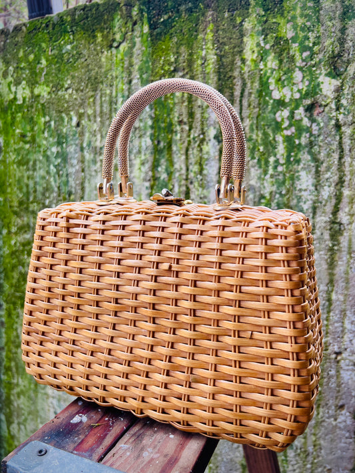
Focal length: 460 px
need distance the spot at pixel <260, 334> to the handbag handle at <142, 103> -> 248 millimeters
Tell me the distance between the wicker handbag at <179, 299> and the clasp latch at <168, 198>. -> 102 millimeters
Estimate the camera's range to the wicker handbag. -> 386 millimeters
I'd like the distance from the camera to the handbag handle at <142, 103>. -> 449 millimeters
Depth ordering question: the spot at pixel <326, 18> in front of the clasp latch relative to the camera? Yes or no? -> no
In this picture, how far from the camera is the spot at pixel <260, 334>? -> 361 millimeters
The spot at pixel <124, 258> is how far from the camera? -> 410 millimeters
